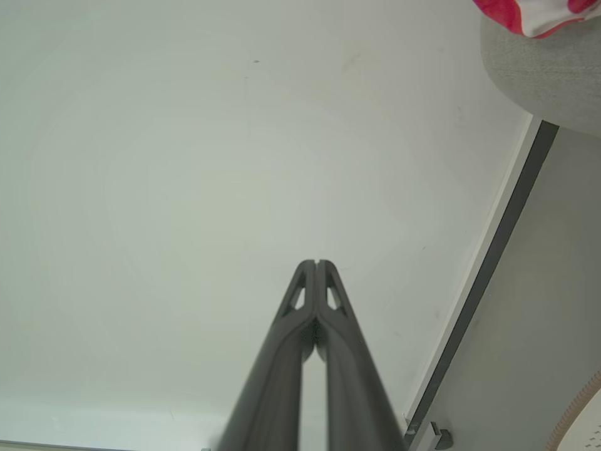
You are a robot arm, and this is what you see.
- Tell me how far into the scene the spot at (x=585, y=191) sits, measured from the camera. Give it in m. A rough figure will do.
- It's 0.50 m away.
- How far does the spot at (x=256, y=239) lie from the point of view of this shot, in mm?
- Approximately 685 mm.
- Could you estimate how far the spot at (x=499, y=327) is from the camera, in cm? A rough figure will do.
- Somewhere near 68 cm.
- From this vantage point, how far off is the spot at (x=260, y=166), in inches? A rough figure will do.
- That's 24 in.
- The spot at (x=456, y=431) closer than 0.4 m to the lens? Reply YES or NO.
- NO.
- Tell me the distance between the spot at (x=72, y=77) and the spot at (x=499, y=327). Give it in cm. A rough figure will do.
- approx 100 cm
